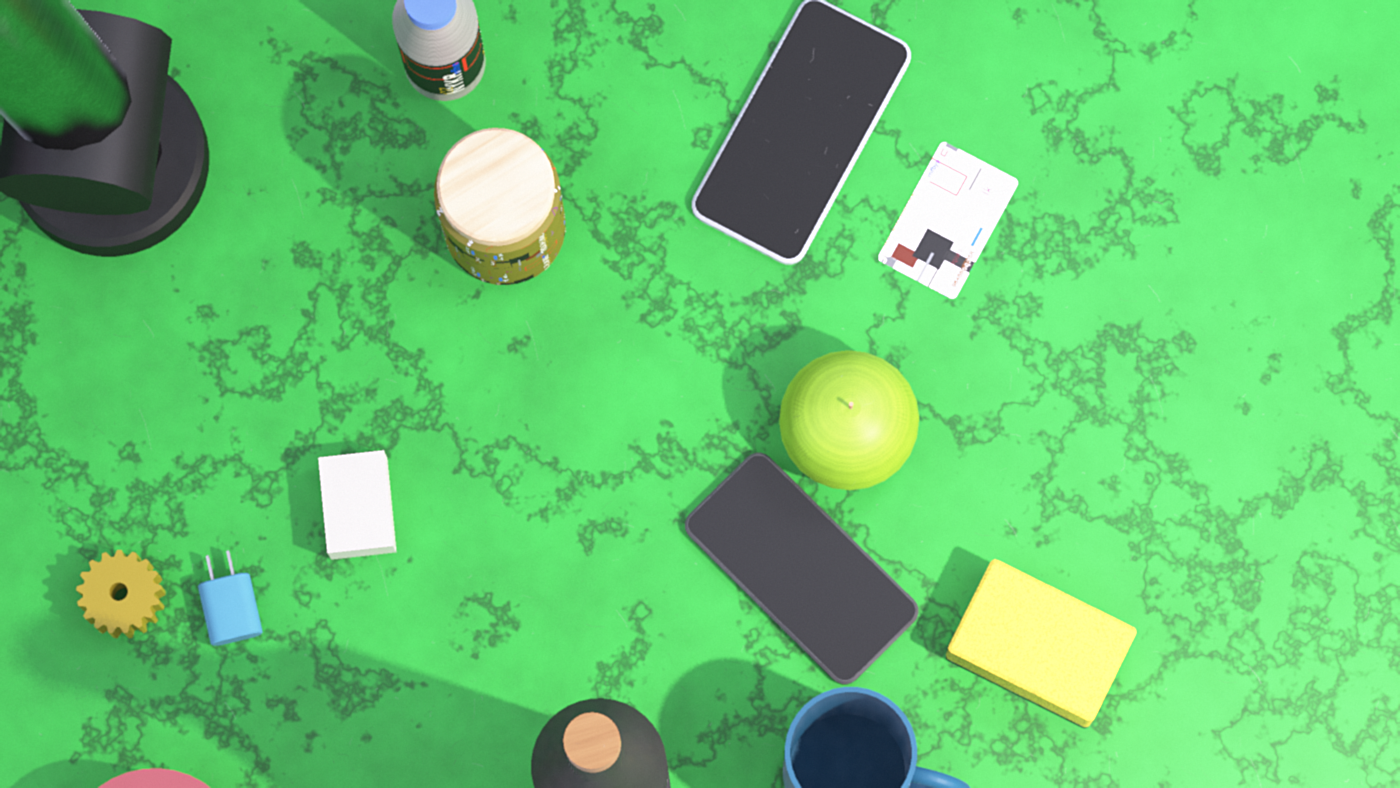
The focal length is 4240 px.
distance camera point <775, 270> Roughly 261 centimetres from the viewpoint.
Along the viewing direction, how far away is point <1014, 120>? Depth: 263 centimetres.
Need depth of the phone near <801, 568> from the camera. Somewhere near 257 centimetres.
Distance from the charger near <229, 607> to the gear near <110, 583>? 7 centimetres
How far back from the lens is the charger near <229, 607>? 256 centimetres, roughly.
